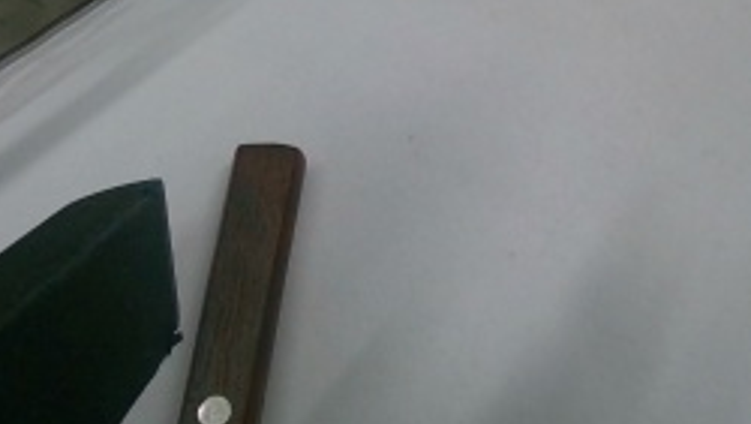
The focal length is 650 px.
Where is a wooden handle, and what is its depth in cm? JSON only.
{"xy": [235, 326], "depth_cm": 13.3}
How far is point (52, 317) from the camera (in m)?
0.066
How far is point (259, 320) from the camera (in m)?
0.134
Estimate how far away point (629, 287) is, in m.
0.150
